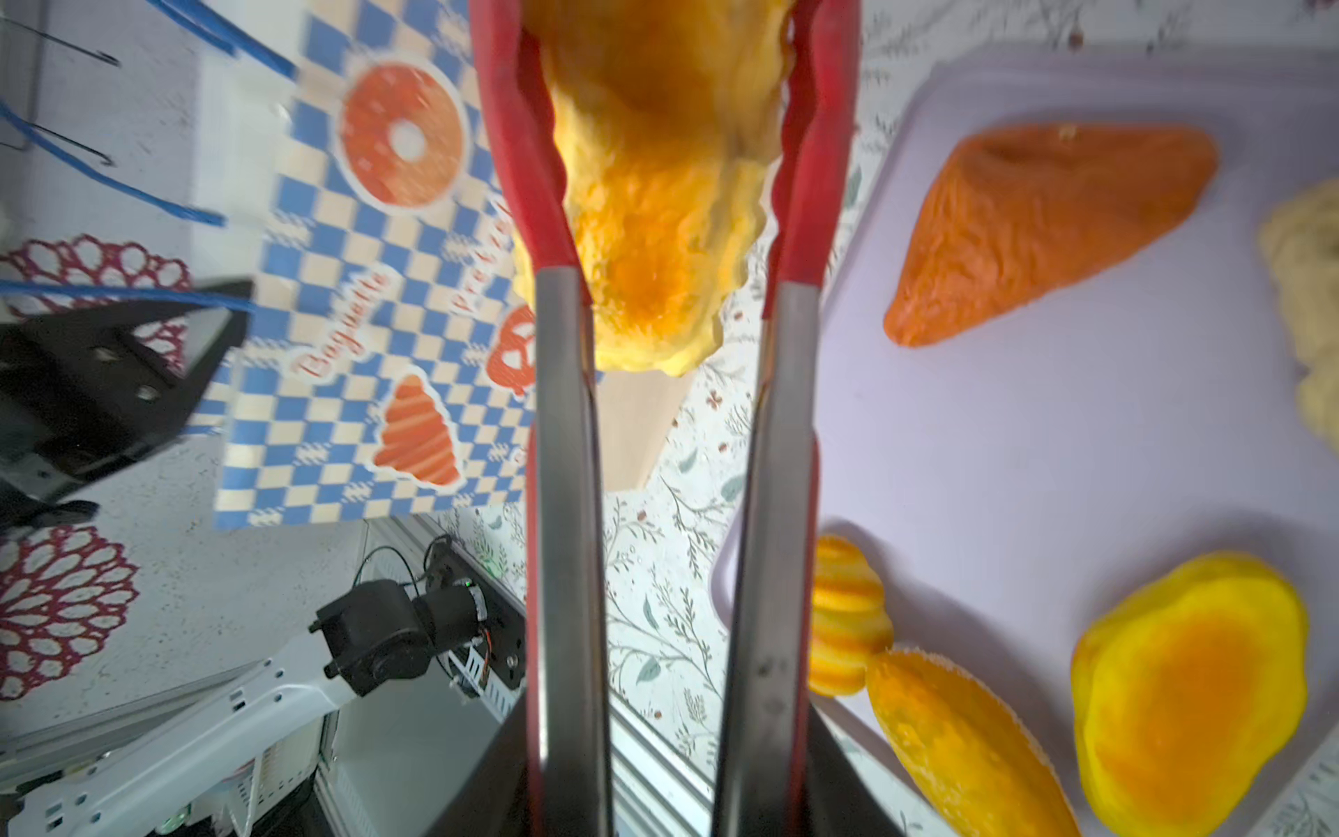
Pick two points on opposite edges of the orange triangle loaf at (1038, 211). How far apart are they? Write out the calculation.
Actual span ≈ 8.9 cm
Opposite edges: (1002, 128), (1070, 285)
Span in the image = √((1070 − 1002)² + (285 − 128)²) = 171 px
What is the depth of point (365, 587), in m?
0.452
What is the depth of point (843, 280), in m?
0.315
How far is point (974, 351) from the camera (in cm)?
27.2
